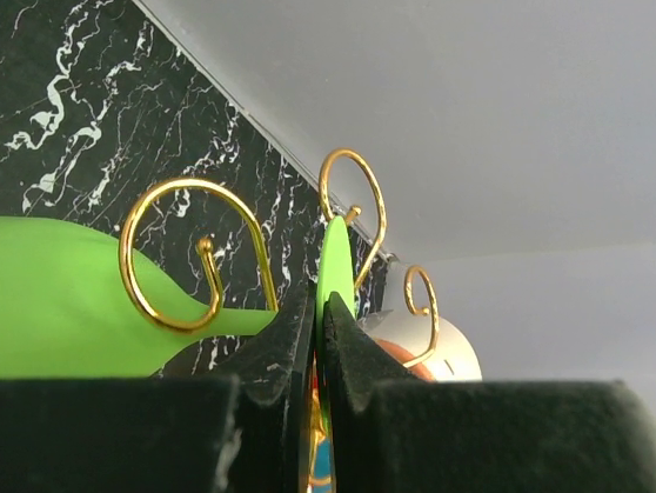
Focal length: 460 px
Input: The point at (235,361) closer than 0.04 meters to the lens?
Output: no
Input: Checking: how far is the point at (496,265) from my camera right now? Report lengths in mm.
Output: 952 millimeters
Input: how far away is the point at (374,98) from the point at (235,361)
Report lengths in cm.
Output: 61.7 centimeters
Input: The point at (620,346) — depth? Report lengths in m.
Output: 0.749 meters
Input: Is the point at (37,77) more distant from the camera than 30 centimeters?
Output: yes
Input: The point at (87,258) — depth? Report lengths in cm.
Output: 15.8 centimeters
